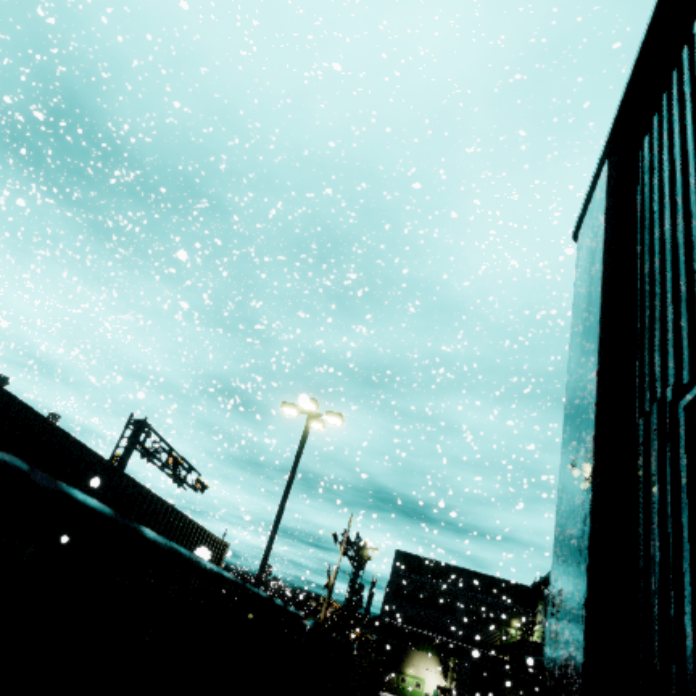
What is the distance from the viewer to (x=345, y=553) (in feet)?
108

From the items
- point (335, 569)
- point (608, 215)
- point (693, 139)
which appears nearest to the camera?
point (693, 139)

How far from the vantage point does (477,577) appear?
2417 inches

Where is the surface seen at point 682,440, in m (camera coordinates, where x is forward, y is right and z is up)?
(2.67, 1.60, -0.46)

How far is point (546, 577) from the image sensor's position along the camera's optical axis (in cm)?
4858

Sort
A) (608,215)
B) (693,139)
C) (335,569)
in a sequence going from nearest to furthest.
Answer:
1. (693,139)
2. (608,215)
3. (335,569)

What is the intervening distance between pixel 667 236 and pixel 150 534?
3.49m

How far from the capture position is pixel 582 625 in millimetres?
2757

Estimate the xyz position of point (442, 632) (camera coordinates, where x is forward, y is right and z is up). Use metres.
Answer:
(58.57, 10.27, -32.31)

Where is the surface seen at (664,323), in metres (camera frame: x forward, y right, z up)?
(3.10, 1.75, 0.13)

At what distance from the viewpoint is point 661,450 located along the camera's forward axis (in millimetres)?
2779

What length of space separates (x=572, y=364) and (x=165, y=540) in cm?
403

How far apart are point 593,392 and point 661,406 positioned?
583 mm

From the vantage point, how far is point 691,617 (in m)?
2.24

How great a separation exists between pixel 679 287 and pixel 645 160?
1703 mm

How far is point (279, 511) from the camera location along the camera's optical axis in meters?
17.8

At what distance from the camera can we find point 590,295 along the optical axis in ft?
13.6

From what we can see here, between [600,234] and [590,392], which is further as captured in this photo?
[600,234]

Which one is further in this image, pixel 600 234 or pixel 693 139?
pixel 600 234

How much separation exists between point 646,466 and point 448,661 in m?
64.3

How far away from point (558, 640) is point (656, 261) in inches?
94.5

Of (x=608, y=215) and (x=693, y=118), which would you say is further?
(x=608, y=215)

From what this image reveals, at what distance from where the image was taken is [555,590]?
3.48 meters
